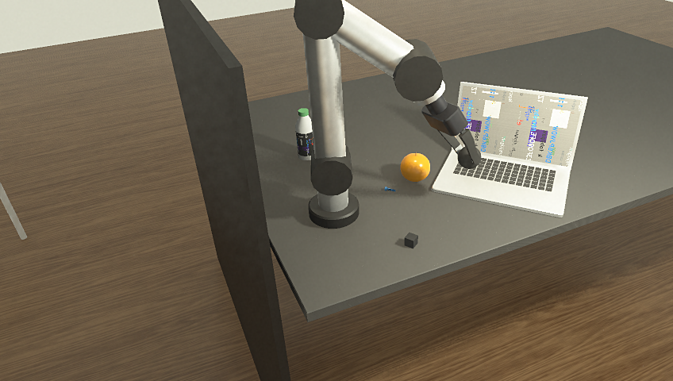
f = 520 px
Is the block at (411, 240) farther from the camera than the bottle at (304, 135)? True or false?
false
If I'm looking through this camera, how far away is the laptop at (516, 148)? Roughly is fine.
Roughly 149cm.
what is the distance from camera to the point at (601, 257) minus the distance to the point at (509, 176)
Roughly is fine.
75cm.
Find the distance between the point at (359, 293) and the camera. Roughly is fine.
Looks like 111cm.
